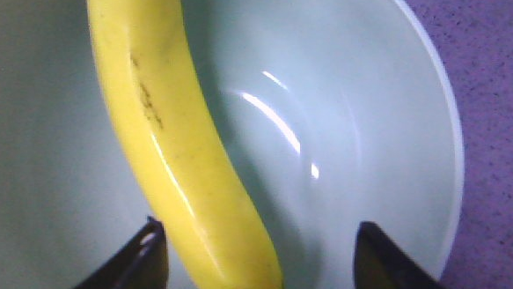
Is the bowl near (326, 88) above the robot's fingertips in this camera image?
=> yes
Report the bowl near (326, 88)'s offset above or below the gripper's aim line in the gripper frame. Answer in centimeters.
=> 1.5 up
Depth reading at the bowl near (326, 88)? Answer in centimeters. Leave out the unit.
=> 22.3
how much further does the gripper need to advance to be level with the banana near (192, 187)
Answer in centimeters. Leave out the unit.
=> 6.3
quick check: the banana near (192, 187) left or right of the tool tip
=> left
